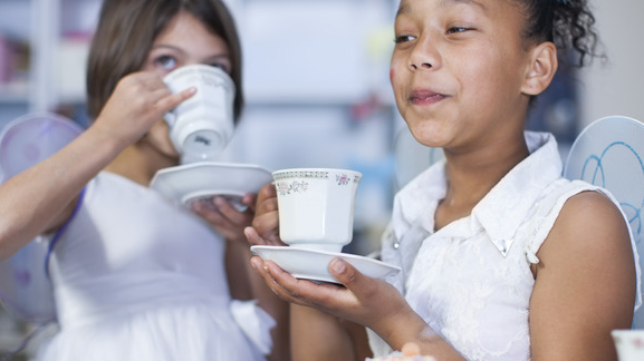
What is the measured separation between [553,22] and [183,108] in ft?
2.02

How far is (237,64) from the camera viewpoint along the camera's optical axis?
1.45 meters

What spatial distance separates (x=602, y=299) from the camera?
0.83 m

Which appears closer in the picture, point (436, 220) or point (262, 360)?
point (436, 220)

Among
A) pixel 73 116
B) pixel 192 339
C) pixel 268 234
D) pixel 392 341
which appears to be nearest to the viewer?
pixel 392 341

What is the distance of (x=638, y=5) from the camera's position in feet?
9.86

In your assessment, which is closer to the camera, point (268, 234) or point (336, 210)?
point (336, 210)

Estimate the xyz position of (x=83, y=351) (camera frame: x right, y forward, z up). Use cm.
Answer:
(-41, 126, -29)

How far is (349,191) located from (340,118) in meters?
2.21

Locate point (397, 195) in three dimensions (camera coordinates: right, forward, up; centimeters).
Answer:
(13, 120, -2)

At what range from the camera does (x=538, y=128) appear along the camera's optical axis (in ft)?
9.41

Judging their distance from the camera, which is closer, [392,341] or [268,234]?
[392,341]

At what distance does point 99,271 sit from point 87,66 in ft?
1.40

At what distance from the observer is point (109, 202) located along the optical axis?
1.36 m

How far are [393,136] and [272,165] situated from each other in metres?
0.53

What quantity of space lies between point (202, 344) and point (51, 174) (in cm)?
42

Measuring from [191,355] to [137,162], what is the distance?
40 centimetres

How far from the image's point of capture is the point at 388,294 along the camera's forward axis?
86 centimetres

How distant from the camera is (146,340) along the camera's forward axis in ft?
4.17

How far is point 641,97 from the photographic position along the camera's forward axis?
2970mm

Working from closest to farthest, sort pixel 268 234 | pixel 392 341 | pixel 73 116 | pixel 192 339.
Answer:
pixel 392 341, pixel 268 234, pixel 192 339, pixel 73 116

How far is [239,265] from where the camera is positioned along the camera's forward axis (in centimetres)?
147

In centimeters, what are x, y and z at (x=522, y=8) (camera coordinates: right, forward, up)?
(29, 104, 25)
